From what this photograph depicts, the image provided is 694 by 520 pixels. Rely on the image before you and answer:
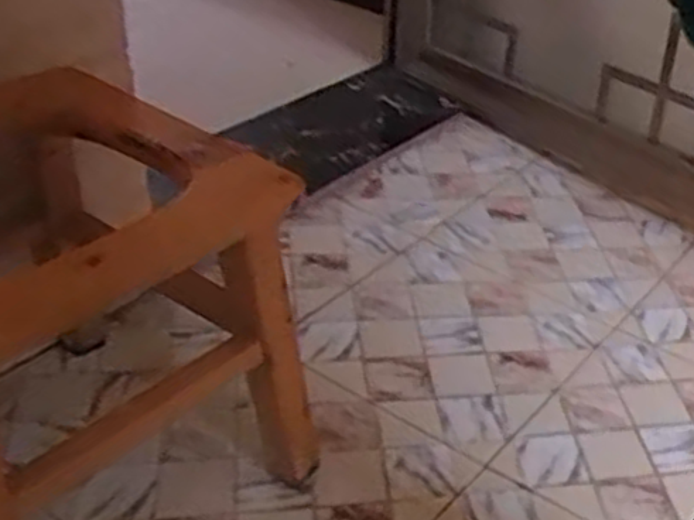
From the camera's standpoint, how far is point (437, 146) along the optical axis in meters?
1.482

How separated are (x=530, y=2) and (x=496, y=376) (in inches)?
27.15

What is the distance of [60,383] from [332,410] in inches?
11.04

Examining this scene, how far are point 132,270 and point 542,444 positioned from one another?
0.487 metres

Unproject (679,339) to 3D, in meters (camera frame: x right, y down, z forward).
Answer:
(0.410, 0.097, 1.088)

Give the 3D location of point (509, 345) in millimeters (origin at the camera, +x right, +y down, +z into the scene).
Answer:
(197, 103, 1093)

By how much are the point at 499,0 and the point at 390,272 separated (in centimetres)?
52.1

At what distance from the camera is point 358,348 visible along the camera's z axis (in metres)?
1.069

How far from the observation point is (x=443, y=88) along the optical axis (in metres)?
1.622

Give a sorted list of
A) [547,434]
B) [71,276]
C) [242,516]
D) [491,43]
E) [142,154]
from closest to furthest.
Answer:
1. [71,276]
2. [142,154]
3. [242,516]
4. [547,434]
5. [491,43]

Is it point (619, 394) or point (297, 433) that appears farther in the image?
point (619, 394)

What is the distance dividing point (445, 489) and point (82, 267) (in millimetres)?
433

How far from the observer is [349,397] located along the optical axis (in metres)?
1.002

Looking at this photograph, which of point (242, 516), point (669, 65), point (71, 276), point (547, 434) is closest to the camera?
point (71, 276)

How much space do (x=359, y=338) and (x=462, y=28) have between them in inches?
24.90

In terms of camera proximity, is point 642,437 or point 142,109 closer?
point 142,109

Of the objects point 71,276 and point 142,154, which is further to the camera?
point 142,154

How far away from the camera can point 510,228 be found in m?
1.300

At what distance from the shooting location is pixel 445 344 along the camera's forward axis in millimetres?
1082

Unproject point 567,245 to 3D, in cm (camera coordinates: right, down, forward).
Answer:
(31.2, -2.2, 127.3)

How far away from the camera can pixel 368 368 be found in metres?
1.044

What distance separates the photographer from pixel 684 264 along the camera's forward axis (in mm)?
1236

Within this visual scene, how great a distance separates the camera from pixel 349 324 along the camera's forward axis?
1105mm
